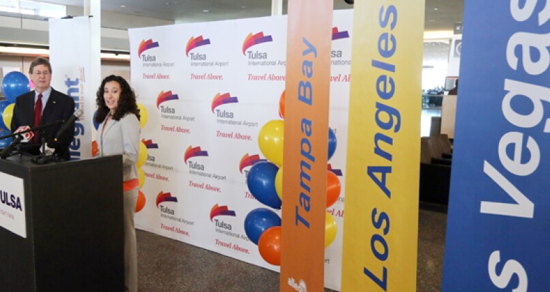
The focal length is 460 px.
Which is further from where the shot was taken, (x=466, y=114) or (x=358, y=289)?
(x=358, y=289)

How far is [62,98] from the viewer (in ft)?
12.3

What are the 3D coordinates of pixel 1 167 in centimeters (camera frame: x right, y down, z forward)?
(-146, 11, 246)

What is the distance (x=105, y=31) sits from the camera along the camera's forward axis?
1240 centimetres

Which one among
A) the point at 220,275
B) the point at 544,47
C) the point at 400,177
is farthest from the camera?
the point at 220,275

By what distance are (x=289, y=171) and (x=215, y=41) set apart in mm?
2203

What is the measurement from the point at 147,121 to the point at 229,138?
3.47 ft

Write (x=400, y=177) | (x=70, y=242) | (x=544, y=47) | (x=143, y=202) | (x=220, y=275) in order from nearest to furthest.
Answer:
1. (x=544, y=47)
2. (x=400, y=177)
3. (x=70, y=242)
4. (x=220, y=275)
5. (x=143, y=202)

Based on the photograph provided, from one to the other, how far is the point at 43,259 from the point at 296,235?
51.1 inches

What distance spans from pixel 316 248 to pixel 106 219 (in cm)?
132

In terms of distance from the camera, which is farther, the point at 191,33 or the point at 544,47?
the point at 191,33

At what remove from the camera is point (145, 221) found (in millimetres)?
4760

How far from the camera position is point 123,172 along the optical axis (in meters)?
2.96

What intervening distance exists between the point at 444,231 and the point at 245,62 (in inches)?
118

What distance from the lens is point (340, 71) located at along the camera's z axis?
3.29 meters

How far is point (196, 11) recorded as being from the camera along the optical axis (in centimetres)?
1263

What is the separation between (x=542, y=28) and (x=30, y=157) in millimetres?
2493

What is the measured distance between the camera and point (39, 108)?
3.72 metres

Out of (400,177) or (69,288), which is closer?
(400,177)

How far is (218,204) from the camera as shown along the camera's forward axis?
416 centimetres

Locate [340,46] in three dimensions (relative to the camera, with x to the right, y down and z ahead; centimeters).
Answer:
(47, -71, 328)

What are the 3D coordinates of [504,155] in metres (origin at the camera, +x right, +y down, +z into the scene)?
(0.60, 0.03, 1.19)

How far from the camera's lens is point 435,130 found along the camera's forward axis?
32.1 ft
